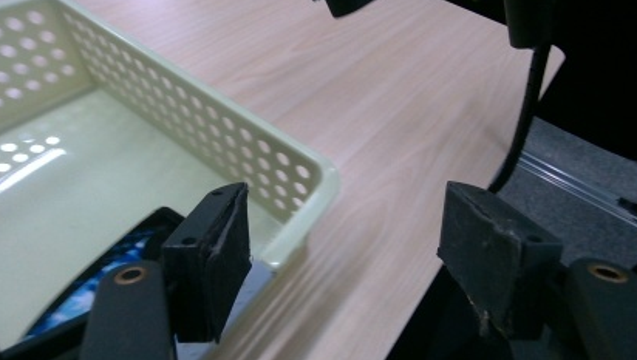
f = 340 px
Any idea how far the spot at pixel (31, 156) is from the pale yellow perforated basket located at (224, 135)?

16.8 centimeters.

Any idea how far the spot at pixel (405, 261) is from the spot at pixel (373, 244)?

2.6 centimeters.

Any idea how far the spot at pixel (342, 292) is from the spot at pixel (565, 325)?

17.4 centimeters.

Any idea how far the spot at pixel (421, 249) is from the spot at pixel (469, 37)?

34.1 centimeters.

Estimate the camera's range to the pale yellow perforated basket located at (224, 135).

22.7 centimeters.

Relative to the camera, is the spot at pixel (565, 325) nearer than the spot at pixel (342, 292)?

Yes.

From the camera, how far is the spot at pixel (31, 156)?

26.5 centimeters.

